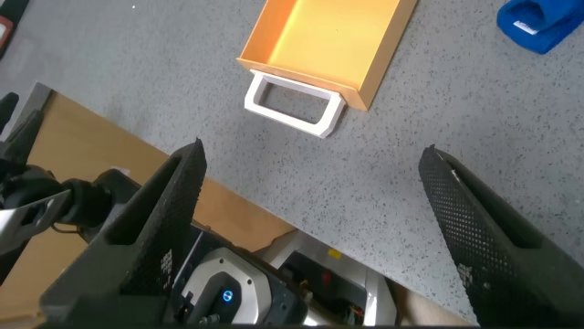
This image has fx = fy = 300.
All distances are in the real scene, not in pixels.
Now find how far pixel <199, 291> is from pixel <130, 63>. -> Close to 51.5 cm.
Now find how far pixel <205, 140> is from pixel <192, 171>. -> Close to 41.8 cm.
Now find how far pixel <207, 141> is from pixel <78, 210>. -> Close to 27.4 cm.
Pixel <130, 63> is how far from the camera? -> Around 65.7 cm.
How far back from the lens is pixel <207, 141>? -> Close to 50.4 cm.
Where along the depth axis is pixel <192, 171>, counting from the camera? -> I'd say 10.5 cm.
Depth reading at pixel <205, 140>? -> 50.6 cm.
